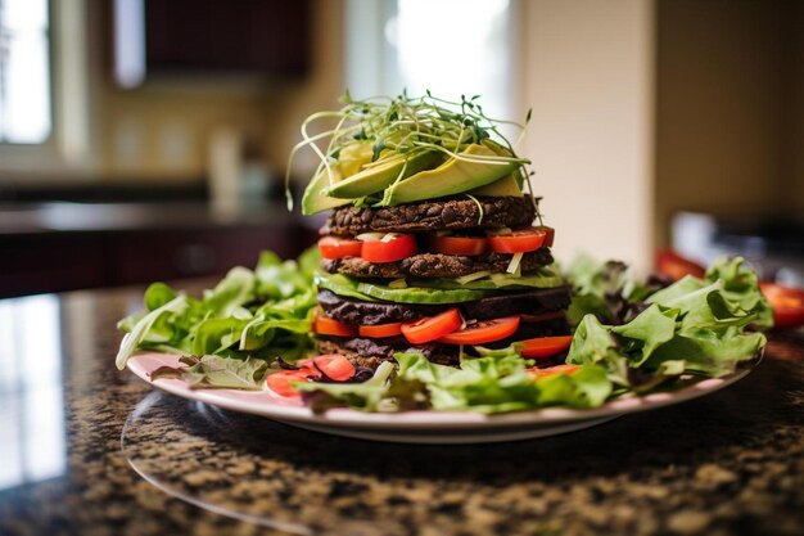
Question: who is bigger, the black bean patty near (429, 310) or the white plate near (416, 420)? Tell me briefly.
Answer: The white plate, I'd say.

Question: What's the actual width across the stacked veggie burger near (428, 237)? Tell me briefly.
Answer: My estimate is 4.5 in.

Question: Between the white plate near (416, 420) and the stacked veggie burger near (428, 237), what's closest to the camera? Tell me briefly.
Answer: The white plate is nearer the lens.

